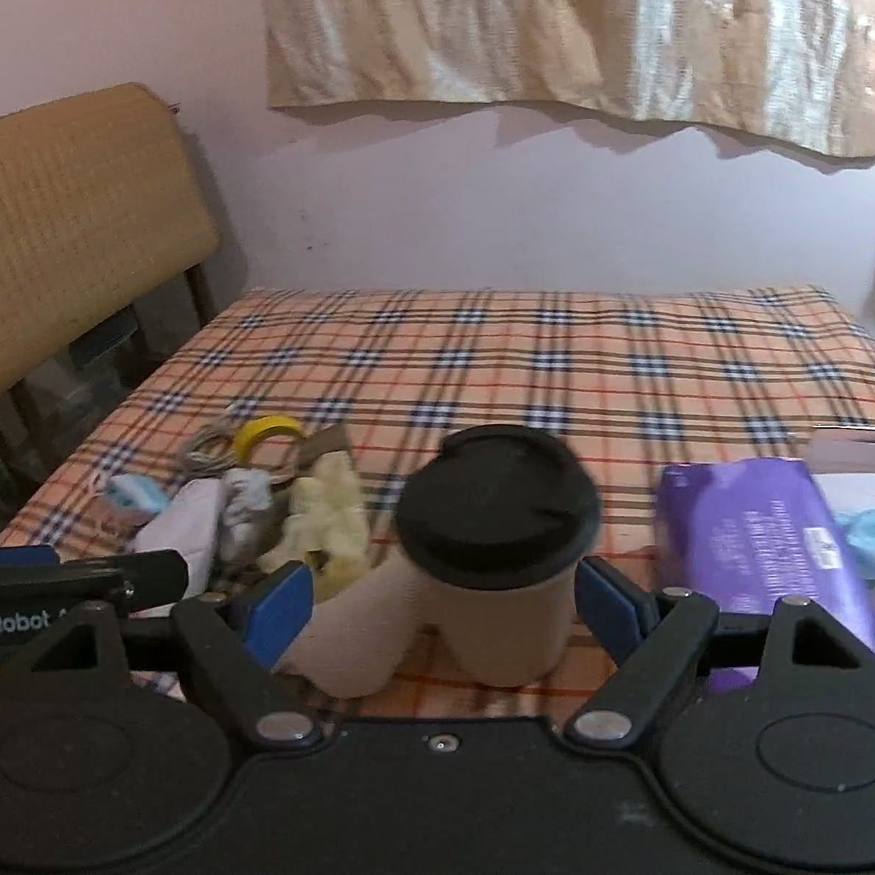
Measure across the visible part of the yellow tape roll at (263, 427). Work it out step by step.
Real span ≈ 5.3 cm
Edge pixels: (232, 448), (295, 420)
Span in pixels = √((295 - 232)² + (448 - 420)²) = 69 px
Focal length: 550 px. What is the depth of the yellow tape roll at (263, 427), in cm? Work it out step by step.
Distance = focal length × real span / span in pixels = 550 × 5.3 / 69 = 42.2 cm
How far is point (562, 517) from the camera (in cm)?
19.6
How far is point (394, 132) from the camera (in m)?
0.998
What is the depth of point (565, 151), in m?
0.946
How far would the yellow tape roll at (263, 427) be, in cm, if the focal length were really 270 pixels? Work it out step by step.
Distance = focal length × real span / span in pixels = 270 × 5.3 / 69 = 20.7 cm
